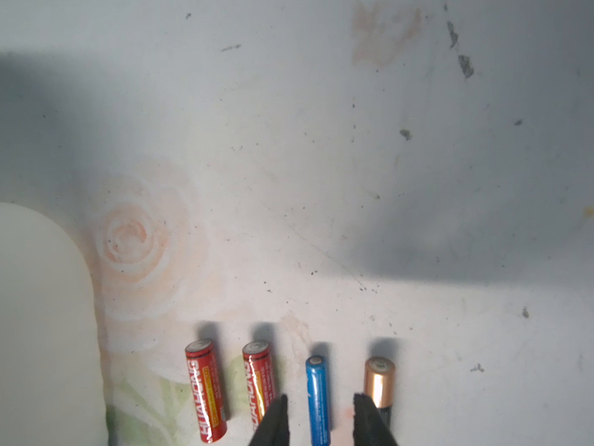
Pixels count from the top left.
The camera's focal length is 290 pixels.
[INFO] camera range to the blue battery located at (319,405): 136 millimetres
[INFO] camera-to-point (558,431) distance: 125 millimetres
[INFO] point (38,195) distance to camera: 160 millimetres
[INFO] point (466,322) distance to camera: 128 millimetres
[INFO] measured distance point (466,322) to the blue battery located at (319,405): 80 millimetres
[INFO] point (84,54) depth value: 146 millimetres
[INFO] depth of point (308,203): 135 millimetres
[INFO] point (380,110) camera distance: 125 millimetres
